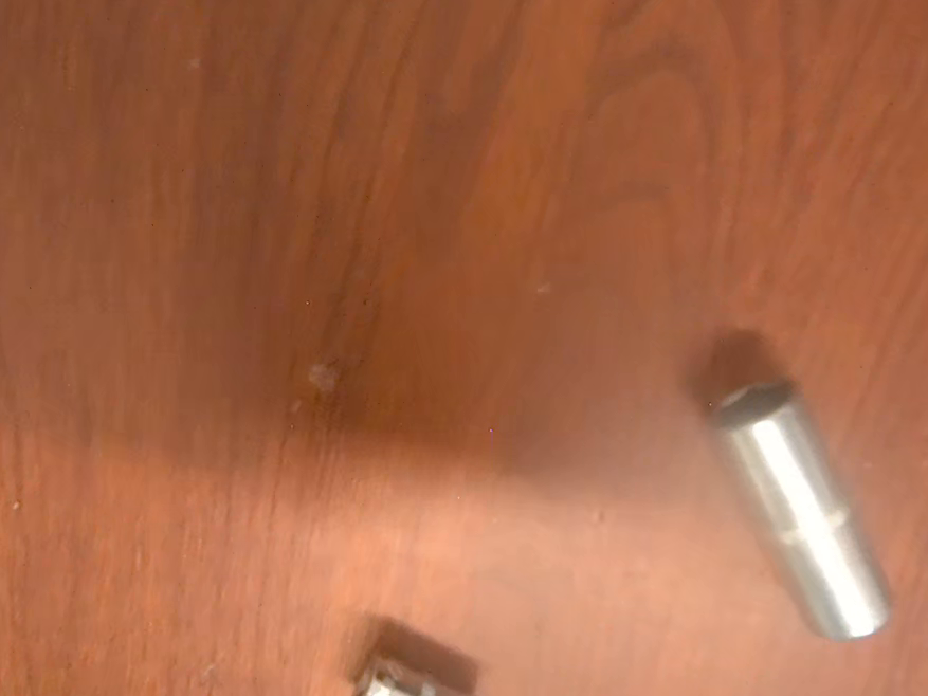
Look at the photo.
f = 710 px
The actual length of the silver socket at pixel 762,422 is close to 5 cm.
